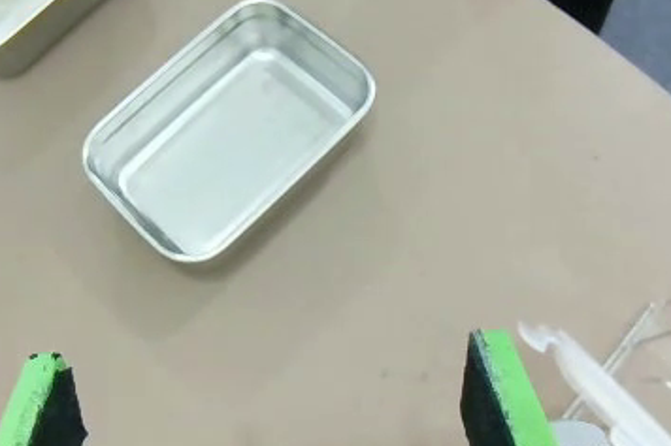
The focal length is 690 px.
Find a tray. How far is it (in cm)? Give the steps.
Location: (244, 111)
Endpoints: (168, 61), (287, 189)
Size in pixels = √((287 − 168)² + (189 − 61)²) = 175 px
Physical size ≈ 12.4 cm
Depth = focal length × physical size ÷ size in pixels = 690 × 12.4 ÷ 175 = 48.9 cm
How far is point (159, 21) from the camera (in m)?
0.55
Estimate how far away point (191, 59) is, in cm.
48.3
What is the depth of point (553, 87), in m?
0.50
